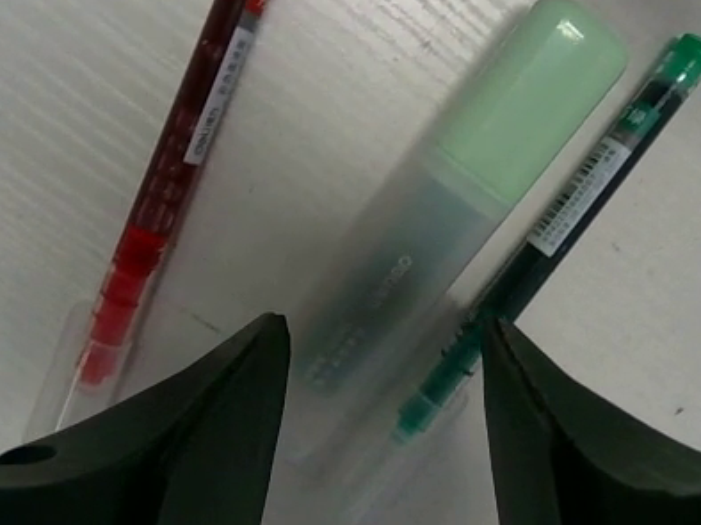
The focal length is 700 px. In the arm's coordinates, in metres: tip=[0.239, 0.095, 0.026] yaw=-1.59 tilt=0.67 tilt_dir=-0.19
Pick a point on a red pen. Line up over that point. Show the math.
Red pen: pixel (221, 52)
Where the gripper would land: (377, 309)
Gap right in the image ≈ -0.033 m
Gap up in the image ≈ 0.057 m
Image right, in the arm's axes = (cos(yaw), sin(yaw)) = (cos(-1.59), sin(-1.59)) = (-0.019, -1.000)
Image up, in the arm's axes = (-sin(yaw), cos(yaw)) = (1.000, -0.019)
Move = gap right × image right + gap up × image up = -0.033 × (-0.019, -1.000) + 0.057 × (1.000, -0.019) = (0.058, 0.032) m
Goal = tip + move = (0.239, 0.095) + (0.058, 0.032) = (0.297, 0.127) m
Length of the move = √(0.058² + 0.032²) = 0.066 m
Lined up before moving (within 0.02 m)? 0.066 ≥ 0.02, so no
